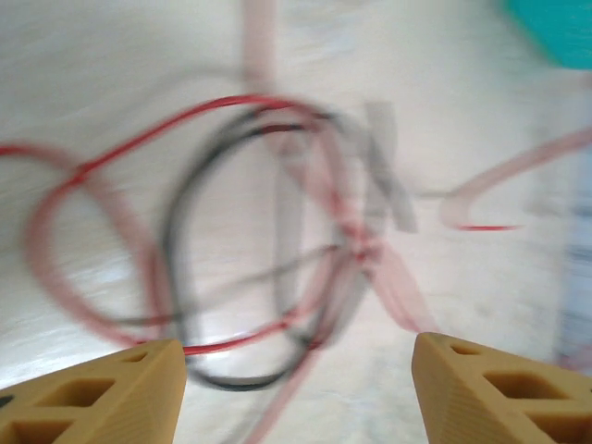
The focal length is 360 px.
**What's the planar correction from the current tool axis to the teal basket at 560,23?
A. 23.9 centimeters to the right, then 8.9 centimeters up B. 23.9 centimeters to the left, then 8.9 centimeters down C. 23.9 centimeters to the right, then 8.9 centimeters down D. 23.9 centimeters to the left, then 8.9 centimeters up**
A. 23.9 centimeters to the right, then 8.9 centimeters up

**Can you tell how far the teal basket at 560,23 is from the camera?
A. 14.9 centimeters B. 22.0 centimeters C. 32.3 centimeters**
C. 32.3 centimeters

